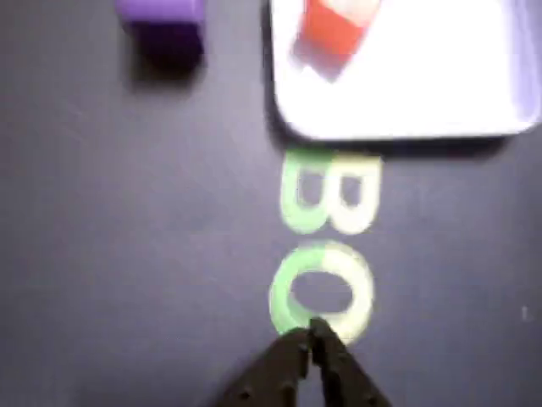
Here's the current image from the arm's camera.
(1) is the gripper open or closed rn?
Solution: It looks closed, with the dark fingers together at the bottom edge.
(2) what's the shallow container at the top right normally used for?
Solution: It's normally used for holding or carrying small items.
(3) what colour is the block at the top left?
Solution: purple
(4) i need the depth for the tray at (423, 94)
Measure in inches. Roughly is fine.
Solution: 5 inches
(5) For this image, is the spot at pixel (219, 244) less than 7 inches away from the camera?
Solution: yep
